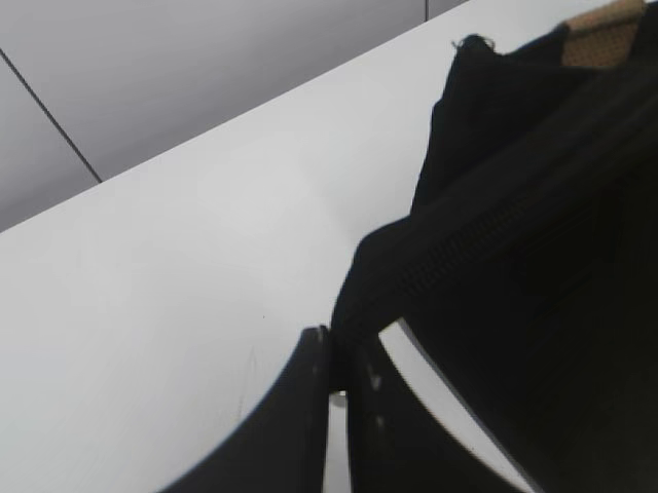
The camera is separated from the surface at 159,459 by 24.6 cm.
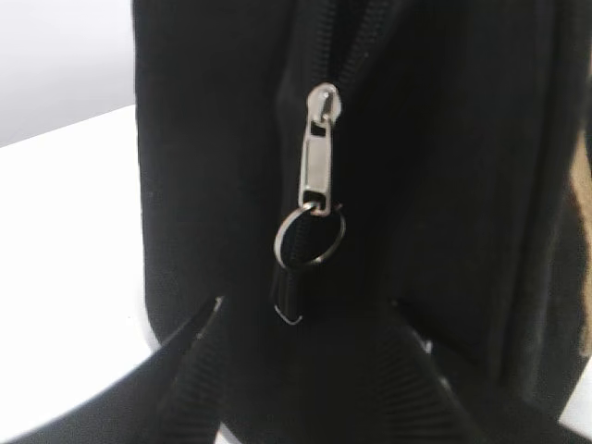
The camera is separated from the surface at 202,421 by 9.0 cm.
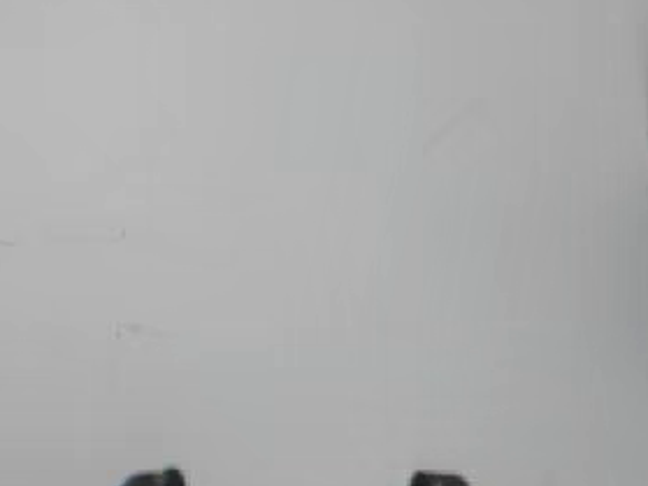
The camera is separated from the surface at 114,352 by 38.5 cm.
